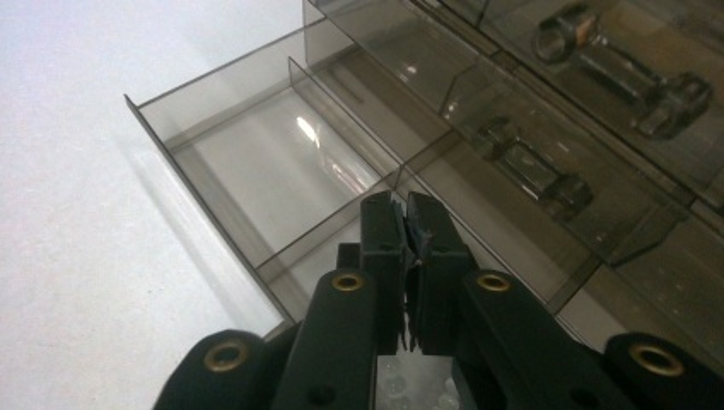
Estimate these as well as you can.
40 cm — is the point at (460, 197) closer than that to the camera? Yes
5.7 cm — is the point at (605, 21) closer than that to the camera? No
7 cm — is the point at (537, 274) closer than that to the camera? No
